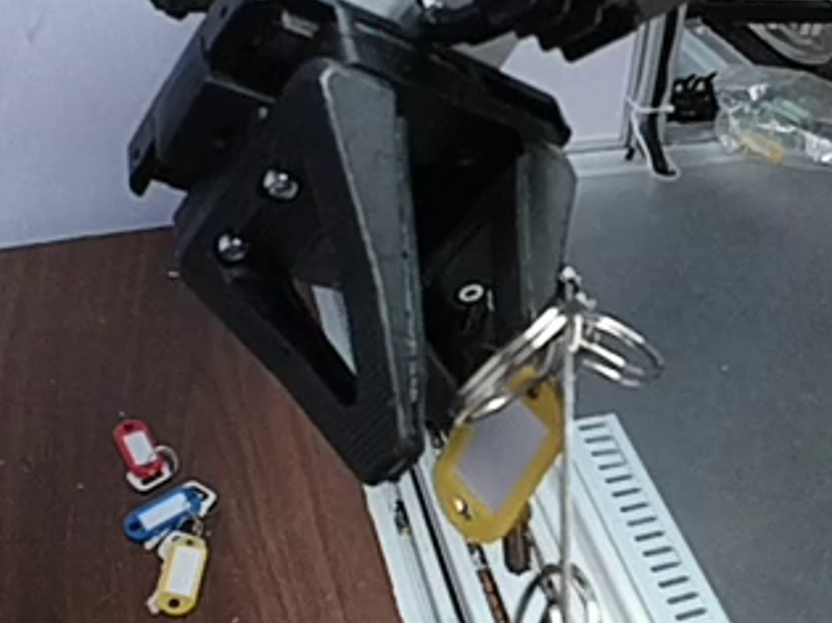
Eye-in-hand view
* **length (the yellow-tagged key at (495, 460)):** 0.032 metres.
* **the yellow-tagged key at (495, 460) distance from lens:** 0.163 metres.
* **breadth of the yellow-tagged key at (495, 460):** 0.019 metres.
